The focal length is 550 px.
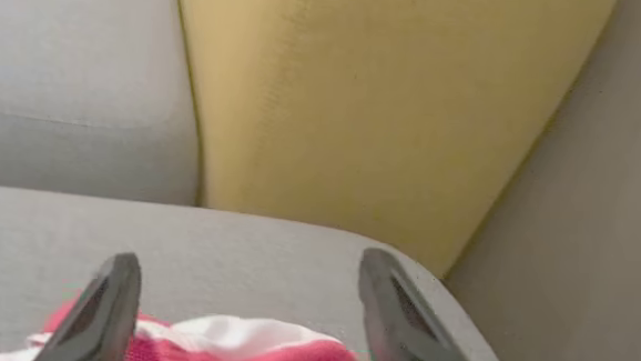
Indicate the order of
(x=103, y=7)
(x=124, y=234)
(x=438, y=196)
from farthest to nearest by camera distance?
(x=103, y=7) → (x=438, y=196) → (x=124, y=234)

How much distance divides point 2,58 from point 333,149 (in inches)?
13.10

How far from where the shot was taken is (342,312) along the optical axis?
355mm

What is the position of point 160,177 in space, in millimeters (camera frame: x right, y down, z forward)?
(-164, -4, 547)

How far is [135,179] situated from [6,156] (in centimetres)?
12.2

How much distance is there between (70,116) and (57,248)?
0.231 metres

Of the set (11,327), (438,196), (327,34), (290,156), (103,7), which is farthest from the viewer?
(103,7)

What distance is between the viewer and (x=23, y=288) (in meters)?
0.269

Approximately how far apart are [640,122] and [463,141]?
0.460ft

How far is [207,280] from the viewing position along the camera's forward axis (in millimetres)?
328

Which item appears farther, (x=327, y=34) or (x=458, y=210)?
(x=458, y=210)

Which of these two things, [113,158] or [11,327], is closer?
[11,327]

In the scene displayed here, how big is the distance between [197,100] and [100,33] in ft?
0.438

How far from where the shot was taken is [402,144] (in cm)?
52.5

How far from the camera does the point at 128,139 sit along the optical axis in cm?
52.2

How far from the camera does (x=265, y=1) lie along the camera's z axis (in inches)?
19.00

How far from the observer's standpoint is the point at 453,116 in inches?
20.43

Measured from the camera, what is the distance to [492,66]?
1.634 feet

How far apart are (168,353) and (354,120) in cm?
34.1

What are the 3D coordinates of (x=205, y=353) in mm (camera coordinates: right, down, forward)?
(-44, 67, 203)

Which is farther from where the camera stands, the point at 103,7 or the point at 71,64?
the point at 103,7

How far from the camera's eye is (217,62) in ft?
1.911

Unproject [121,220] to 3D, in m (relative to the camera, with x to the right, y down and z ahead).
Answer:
(-0.135, 0.027, 0.356)
